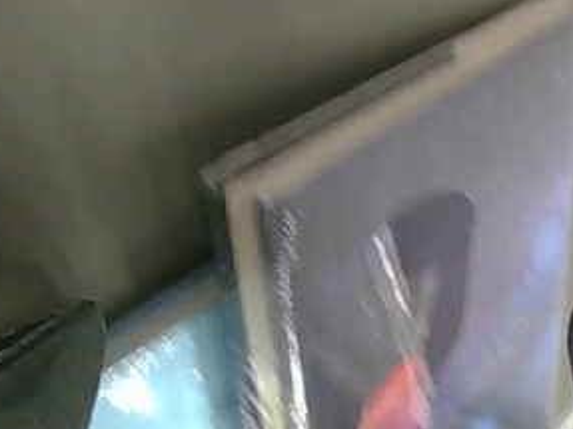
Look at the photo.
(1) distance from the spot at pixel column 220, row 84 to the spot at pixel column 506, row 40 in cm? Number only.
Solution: 8.2
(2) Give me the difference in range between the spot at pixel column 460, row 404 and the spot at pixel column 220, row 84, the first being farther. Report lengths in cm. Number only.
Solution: 6.2
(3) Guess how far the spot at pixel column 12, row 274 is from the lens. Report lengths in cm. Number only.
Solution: 14.7
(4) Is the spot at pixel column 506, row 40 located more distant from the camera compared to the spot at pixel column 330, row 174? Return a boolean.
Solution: true
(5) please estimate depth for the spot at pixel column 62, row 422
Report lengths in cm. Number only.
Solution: 13.2
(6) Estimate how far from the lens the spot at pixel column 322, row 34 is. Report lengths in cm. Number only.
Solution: 18.0
